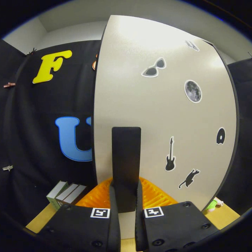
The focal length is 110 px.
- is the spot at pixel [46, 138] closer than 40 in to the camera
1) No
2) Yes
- 2) Yes
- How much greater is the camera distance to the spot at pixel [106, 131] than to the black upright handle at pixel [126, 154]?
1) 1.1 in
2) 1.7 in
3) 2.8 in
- 1) 1.1 in
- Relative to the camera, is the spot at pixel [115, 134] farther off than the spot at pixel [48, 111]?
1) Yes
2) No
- 2) No
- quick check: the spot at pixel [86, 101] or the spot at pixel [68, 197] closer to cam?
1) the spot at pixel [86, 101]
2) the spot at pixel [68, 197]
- 2) the spot at pixel [68, 197]
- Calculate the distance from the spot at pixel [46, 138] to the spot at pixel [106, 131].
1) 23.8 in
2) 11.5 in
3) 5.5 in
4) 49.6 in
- 1) 23.8 in
